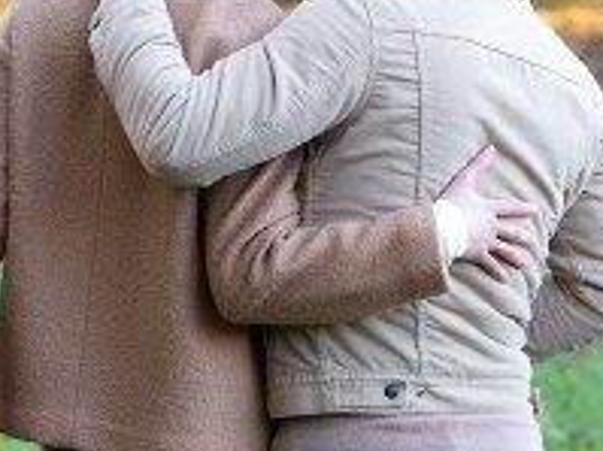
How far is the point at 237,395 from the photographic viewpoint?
2.90 m

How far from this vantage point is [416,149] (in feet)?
9.23

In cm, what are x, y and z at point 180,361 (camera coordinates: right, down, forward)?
(-17, 19, 287)

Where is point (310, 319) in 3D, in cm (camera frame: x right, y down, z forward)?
(1, 12, 278)

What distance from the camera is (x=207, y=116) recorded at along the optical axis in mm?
2680

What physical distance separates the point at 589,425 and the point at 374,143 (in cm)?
472

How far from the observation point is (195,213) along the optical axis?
2877 mm

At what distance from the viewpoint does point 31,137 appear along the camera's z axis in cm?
297

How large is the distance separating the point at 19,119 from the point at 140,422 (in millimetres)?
467

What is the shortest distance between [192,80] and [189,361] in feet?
1.35

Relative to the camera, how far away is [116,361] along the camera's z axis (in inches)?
115

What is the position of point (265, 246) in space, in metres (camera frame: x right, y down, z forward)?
(-0.05, 0.03, 2.78)

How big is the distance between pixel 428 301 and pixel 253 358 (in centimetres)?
26

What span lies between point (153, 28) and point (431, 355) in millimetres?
575

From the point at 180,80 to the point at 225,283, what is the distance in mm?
290

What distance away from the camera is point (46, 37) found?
9.65 feet

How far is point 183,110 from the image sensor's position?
268cm

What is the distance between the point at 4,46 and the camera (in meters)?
2.98
